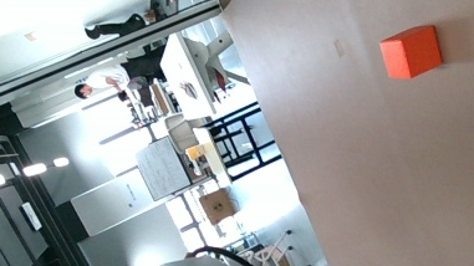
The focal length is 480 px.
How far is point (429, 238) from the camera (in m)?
0.858
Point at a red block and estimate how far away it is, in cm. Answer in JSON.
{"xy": [411, 52], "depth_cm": 58.6}
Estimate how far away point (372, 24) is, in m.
0.716
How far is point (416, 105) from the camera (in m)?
0.706
